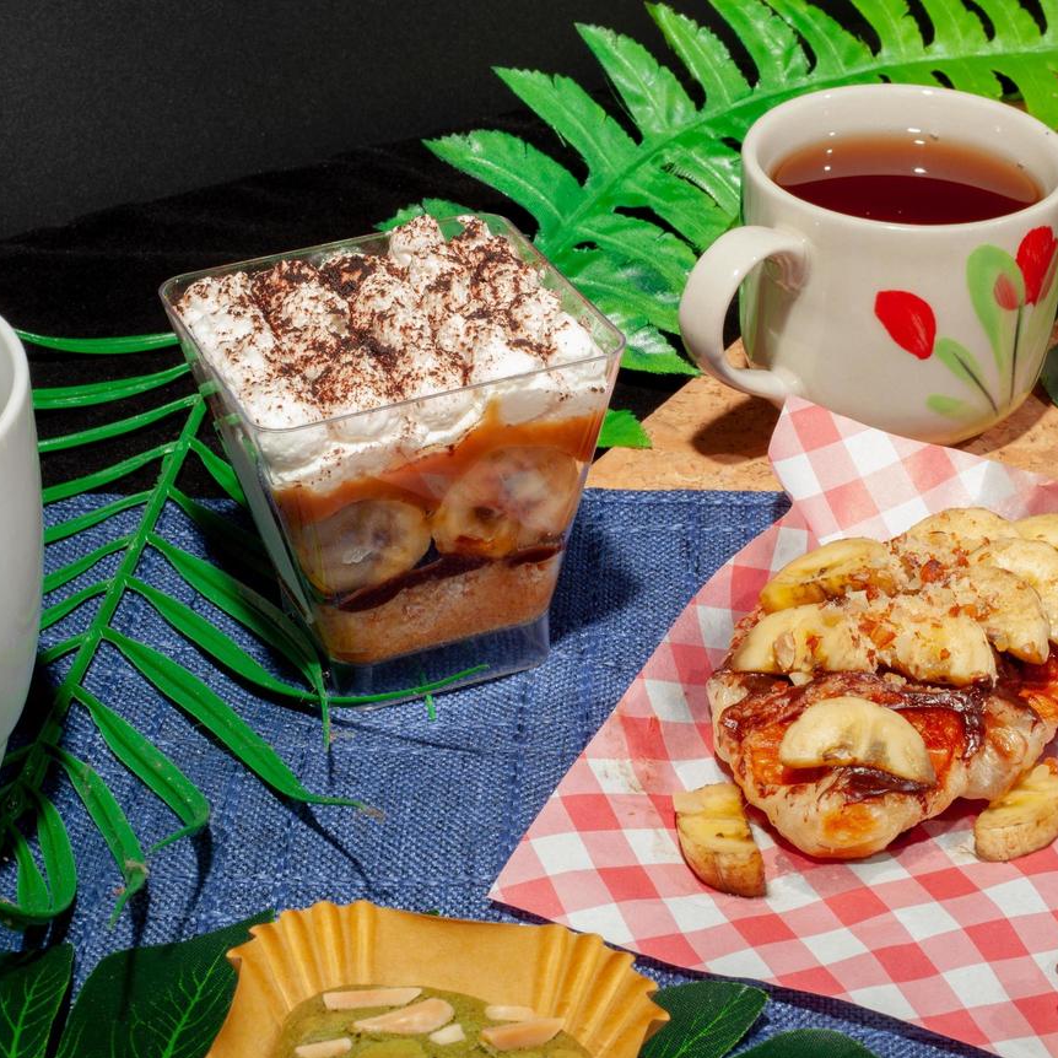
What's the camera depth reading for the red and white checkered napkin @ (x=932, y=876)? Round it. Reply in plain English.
The distance between the camera and the red and white checkered napkin @ (x=932, y=876) comes out to 19 inches.

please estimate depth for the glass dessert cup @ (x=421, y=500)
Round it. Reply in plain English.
As far as I can tell, the glass dessert cup @ (x=421, y=500) is 19 inches from the camera.

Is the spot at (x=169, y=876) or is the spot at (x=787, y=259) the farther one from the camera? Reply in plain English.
Comparing the spot at (x=787, y=259) and the spot at (x=169, y=876), the more distant object is the spot at (x=787, y=259).

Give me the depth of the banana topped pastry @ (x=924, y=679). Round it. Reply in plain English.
From the viewpoint of this photo, the banana topped pastry @ (x=924, y=679) is 20 inches away.

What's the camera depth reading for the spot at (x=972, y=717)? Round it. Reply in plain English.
The depth at the spot at (x=972, y=717) is 19 inches.

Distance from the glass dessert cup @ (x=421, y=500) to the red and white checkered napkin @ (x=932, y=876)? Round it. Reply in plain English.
The segment joining the red and white checkered napkin @ (x=932, y=876) and the glass dessert cup @ (x=421, y=500) has a length of 5 inches.

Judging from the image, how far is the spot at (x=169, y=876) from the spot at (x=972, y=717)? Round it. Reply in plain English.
The vector from the spot at (x=169, y=876) to the spot at (x=972, y=717) has a length of 6 inches.

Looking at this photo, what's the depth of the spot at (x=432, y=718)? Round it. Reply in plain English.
From the viewpoint of this photo, the spot at (x=432, y=718) is 20 inches away.

